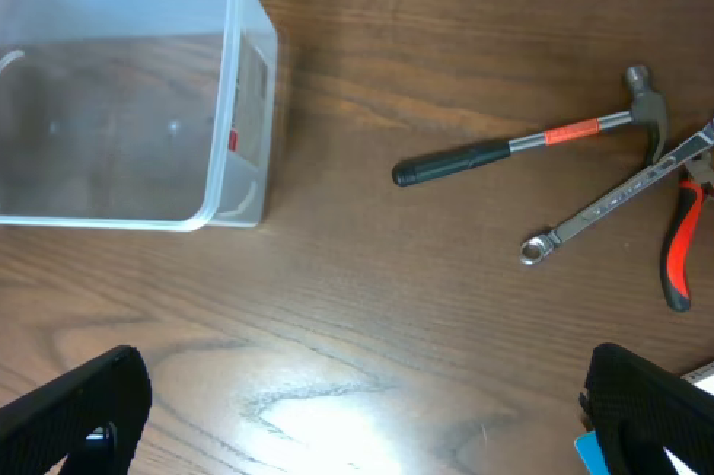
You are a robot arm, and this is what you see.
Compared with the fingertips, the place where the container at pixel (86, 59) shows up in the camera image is higher.
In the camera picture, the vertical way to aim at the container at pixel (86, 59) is up.
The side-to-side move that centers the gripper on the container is 24.5 cm left.
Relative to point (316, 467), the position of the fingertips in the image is higher.
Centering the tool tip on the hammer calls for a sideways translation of 4.1 cm right.
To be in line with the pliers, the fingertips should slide 21.6 cm right.
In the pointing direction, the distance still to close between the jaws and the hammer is 24.8 cm.
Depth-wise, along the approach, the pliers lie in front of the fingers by 20.5 cm.
